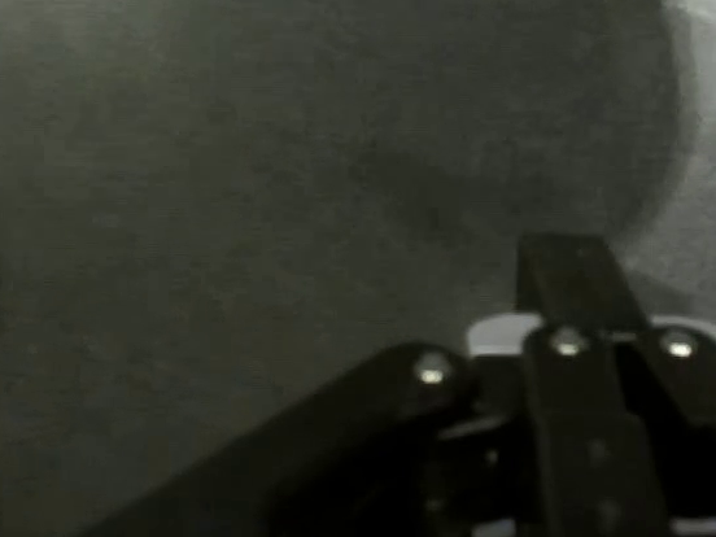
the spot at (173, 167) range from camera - 8.5in.
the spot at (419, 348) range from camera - 4.8in.
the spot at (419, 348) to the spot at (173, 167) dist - 4.4in.
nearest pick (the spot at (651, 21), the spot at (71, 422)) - The spot at (651, 21).
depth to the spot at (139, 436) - 9.1in.
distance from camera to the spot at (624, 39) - 7.9in.
